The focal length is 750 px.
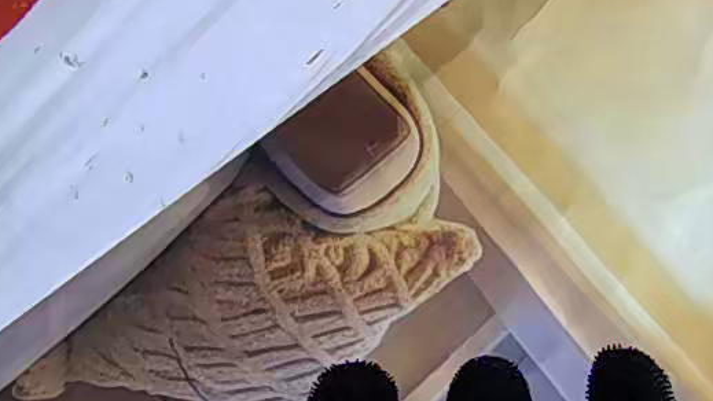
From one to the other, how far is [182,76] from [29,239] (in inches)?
3.99

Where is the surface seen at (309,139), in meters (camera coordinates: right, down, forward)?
(-0.032, -0.044, 0.592)

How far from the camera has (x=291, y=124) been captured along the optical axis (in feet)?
1.96

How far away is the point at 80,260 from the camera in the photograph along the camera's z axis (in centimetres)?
42.0

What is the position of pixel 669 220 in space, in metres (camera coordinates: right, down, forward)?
(0.256, 0.015, 0.588)

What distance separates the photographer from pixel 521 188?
579 mm

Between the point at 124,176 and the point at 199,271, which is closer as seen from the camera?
the point at 124,176

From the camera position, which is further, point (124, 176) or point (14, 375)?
point (14, 375)

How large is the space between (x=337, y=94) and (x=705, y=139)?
1.017ft

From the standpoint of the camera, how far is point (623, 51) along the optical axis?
63.6 cm

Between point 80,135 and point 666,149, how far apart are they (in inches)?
18.44

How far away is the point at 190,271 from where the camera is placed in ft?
1.83

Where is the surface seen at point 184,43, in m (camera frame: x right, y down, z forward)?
(-0.065, -0.060, 0.320)

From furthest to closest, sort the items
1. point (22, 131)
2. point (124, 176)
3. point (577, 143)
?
point (577, 143) → point (124, 176) → point (22, 131)

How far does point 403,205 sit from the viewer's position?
575 millimetres

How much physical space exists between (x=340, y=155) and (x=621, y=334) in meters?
0.26

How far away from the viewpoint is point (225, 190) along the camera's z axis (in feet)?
1.91

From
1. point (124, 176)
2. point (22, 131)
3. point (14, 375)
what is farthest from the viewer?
point (14, 375)

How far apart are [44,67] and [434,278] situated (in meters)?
0.34

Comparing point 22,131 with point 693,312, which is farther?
point 693,312

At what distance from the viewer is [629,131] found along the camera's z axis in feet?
2.01

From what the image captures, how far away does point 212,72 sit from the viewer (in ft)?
1.17

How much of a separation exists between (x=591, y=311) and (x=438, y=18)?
268 millimetres
